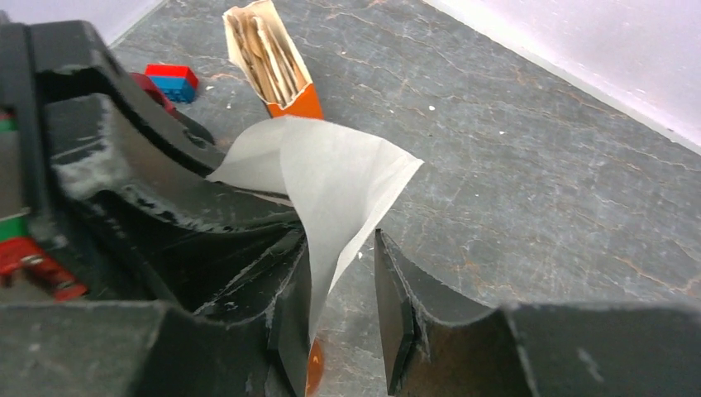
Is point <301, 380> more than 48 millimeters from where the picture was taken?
yes
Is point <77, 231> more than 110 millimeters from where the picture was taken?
no
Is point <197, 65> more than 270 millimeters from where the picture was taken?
yes
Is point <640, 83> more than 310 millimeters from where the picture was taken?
yes
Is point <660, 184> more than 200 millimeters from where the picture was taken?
yes
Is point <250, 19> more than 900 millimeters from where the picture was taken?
no
